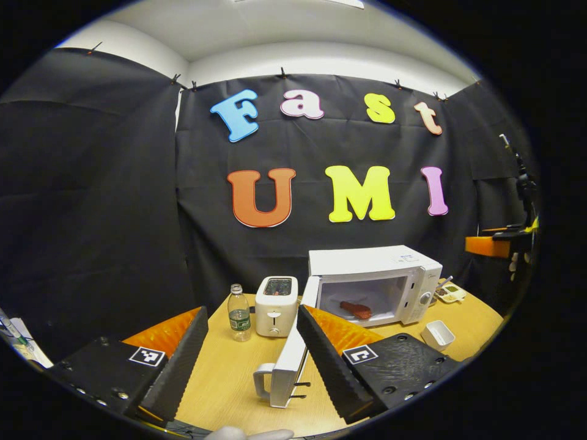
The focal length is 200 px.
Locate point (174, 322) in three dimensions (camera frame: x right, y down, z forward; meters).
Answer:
(-0.074, 0.078, 0.094)

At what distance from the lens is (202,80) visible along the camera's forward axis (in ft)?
2.748

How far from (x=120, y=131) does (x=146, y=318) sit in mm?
865

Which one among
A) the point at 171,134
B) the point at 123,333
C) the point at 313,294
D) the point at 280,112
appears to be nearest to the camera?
the point at 313,294

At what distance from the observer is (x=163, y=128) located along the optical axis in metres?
0.633

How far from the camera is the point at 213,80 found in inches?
33.12

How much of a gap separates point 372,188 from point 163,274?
1.027 m

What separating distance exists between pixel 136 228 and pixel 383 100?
4.737ft

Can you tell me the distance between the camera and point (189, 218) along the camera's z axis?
2.509 feet

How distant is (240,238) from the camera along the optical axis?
0.819 metres

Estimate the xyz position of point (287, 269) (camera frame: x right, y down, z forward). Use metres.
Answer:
(-0.020, 0.248, 0.834)

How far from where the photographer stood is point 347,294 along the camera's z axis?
65.7 cm

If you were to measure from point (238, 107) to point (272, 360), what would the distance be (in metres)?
1.175

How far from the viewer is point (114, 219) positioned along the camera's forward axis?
17.92 inches

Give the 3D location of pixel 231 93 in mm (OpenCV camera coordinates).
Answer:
(-290, -779, 808)

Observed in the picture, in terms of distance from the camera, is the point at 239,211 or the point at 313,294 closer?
the point at 313,294

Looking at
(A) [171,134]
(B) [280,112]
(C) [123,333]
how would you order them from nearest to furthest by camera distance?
(C) [123,333] < (A) [171,134] < (B) [280,112]

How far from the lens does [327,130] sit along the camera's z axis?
86.4cm

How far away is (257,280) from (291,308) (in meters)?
0.395

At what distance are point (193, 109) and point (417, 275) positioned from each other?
122.1 cm

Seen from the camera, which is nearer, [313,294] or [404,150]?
[313,294]

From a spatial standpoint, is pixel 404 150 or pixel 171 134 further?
pixel 404 150

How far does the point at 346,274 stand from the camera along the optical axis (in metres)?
0.448
